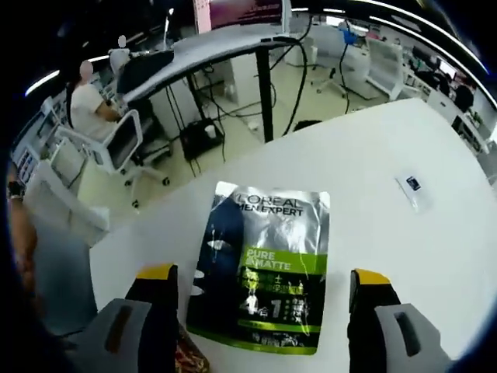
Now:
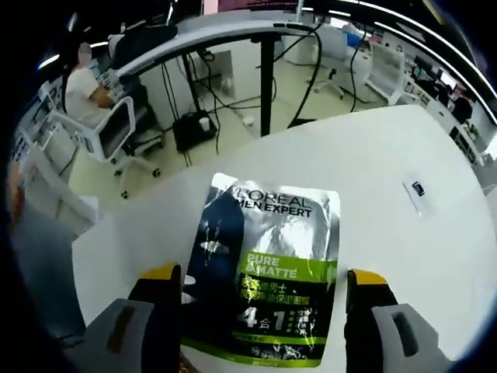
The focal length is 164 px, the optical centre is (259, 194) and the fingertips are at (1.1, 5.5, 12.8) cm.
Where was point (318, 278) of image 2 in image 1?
[310, 270]
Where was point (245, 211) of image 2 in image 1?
[245, 213]
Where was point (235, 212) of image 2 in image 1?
[236, 214]
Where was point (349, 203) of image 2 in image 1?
[341, 202]
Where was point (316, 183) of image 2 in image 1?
[311, 184]
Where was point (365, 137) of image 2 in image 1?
[360, 136]
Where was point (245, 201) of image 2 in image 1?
[245, 205]
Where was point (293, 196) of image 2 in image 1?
[286, 199]
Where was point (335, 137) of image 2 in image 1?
[330, 140]
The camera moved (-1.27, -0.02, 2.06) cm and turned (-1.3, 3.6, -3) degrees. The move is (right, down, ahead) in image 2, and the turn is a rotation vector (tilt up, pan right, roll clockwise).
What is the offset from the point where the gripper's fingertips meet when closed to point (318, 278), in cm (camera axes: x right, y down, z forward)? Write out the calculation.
Same point in image 1: (310, 270)
Lens distortion: too large to triangulate
Depth by eye ≈ 10.8 cm
Right of the camera ≈ 4.5 cm
Down from the camera ≈ 6.4 cm
From the fingertips = (right, down, depth) - fingertips = (4.5, 6.4, 10.8) - (1.1, 5.5, 12.8) = (3.4, 0.9, -2.0) cm
Between the fingers? maybe
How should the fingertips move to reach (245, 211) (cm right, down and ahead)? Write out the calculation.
Same point in image 1: (245, 213)
Lens distortion: small
Corrected for the turn = (245, 213) rotated by (1.3, -3.6, 3) degrees = (234, 208)
Disparity in x = 234 - 245 = -11 px
Pixels from centre = 234 - 259 = -25 px
Depth = (focal length * move right - pixels from centre * move ahead) / disparity = (164 * (-1.27) - (-25) * 2.06) / (-11) = (-208.28 - (-51.5)) / (-11) = -156.78 / (-11) = 14.3 cm
Right of the camera = (x - centre x) * depth / focal length = (245 - 259) * 14.3 / 164 = -1.2 cm
Down from the camera = (y - centre y) * depth / focal length = (211 - 194) * 14.3 / 164 = 1.5 cm
From the fingertips = (right, down, depth) - fingertips = (-1.2, 1.5, 14.3) - (1.1, 5.5, 12.8) = (-2.3, -4.0, 1.5) cm
Between the fingers? no
